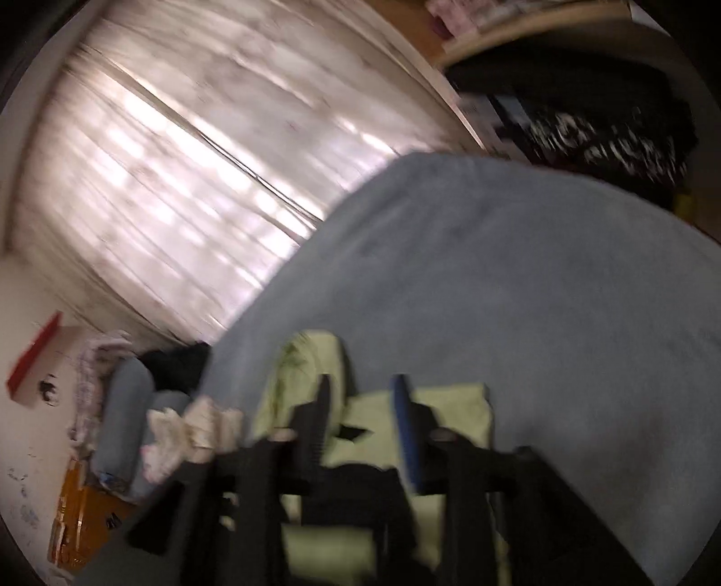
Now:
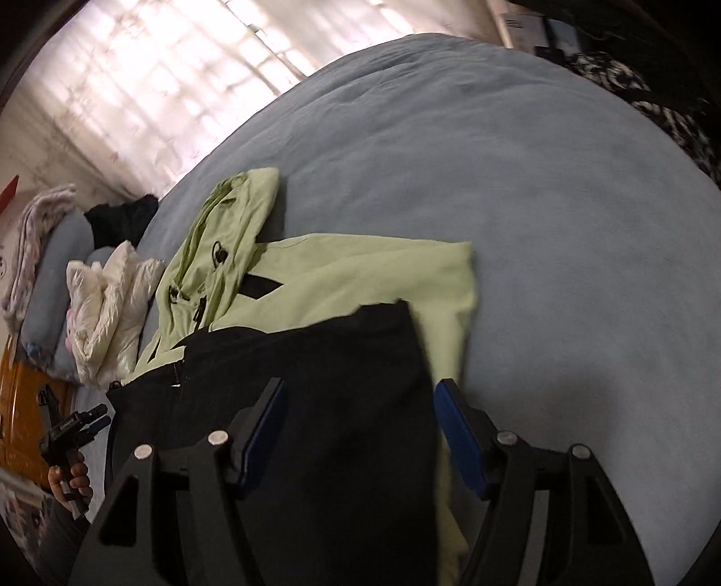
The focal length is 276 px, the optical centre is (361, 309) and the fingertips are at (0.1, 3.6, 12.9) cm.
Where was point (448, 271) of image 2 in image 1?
[473, 406]
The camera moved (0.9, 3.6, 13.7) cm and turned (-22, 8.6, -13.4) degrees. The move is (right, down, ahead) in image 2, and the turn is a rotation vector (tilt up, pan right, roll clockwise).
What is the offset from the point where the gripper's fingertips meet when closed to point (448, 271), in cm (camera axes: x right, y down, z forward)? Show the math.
In image 1: (473, 406)
Lens distortion: too large to triangulate
Depth ≈ 16.9 cm
Right of the camera ≈ 5.5 cm
Down from the camera ≈ -2.4 cm
Offset = (right, down, depth) - fingertips = (5.5, -2.4, 16.9) - (0.1, 3.6, 12.9) = (5.4, -6.0, 4.0) cm
Between the fingers? no
